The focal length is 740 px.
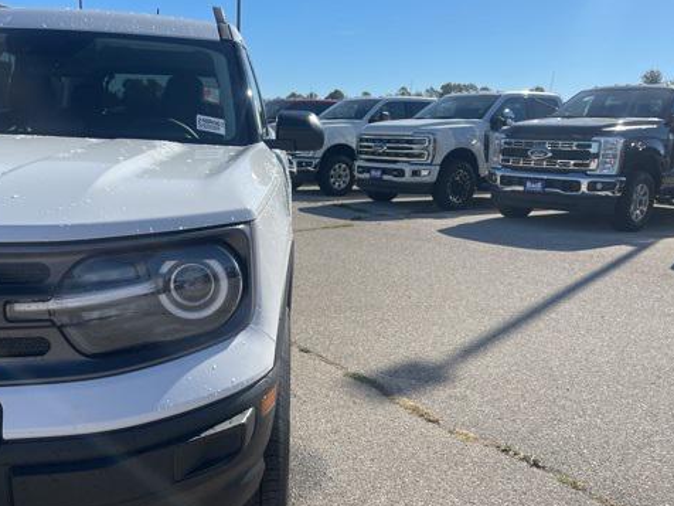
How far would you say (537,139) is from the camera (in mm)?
10294

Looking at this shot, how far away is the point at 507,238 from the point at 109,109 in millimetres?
6874

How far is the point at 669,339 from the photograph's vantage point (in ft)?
17.2

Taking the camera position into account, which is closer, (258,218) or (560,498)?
(258,218)

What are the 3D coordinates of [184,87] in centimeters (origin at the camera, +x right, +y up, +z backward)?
(-70, 76, -343)

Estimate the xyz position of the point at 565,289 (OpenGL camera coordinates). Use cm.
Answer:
(201, -33, -664)

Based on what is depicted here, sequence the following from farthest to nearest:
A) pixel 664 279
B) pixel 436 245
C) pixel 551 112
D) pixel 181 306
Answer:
pixel 551 112 > pixel 436 245 > pixel 664 279 > pixel 181 306

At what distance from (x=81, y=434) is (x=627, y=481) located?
95.3 inches

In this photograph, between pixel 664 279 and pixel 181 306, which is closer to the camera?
pixel 181 306

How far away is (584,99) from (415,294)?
646 cm

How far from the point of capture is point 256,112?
11.7 feet

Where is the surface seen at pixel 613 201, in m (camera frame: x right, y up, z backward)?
(3.60, 0.66, -9.93)

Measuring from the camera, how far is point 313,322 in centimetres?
540

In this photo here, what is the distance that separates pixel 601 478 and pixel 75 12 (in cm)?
332

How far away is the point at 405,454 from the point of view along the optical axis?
331 cm

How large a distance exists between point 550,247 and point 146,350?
303 inches

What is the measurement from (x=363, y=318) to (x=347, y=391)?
1.52m

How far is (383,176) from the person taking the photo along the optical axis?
12172 mm

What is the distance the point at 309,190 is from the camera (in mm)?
15338

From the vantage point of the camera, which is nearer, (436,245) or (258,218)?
(258,218)

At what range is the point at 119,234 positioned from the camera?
171cm

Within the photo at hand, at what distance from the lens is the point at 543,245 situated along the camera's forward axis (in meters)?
8.96

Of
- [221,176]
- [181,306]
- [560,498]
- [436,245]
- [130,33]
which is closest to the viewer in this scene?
[181,306]
